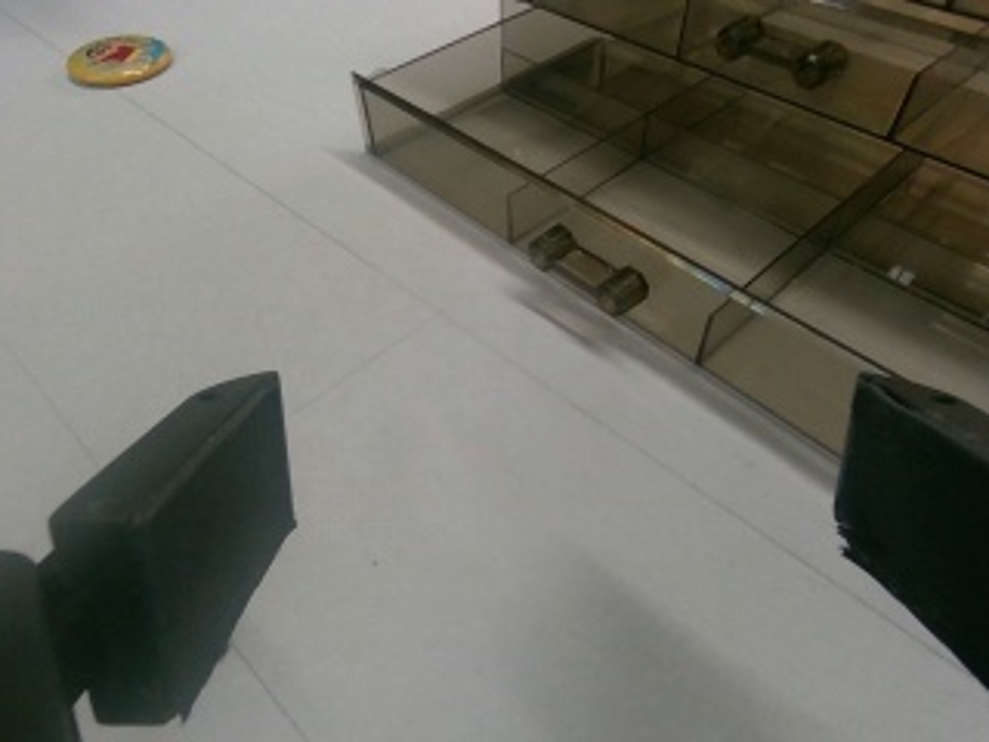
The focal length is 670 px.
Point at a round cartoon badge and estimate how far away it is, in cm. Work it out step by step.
Location: (118, 60)
Edge pixels: (69, 60), (171, 60)
Size in pixels = 171 − 69 = 102 px
True size ≈ 4.5 cm
Depth = focal length × true size / size in pixels = 670 × 4.5 / 102 = 29.6 cm
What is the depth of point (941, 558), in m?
0.077
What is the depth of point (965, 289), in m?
0.196
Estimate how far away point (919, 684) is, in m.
0.130
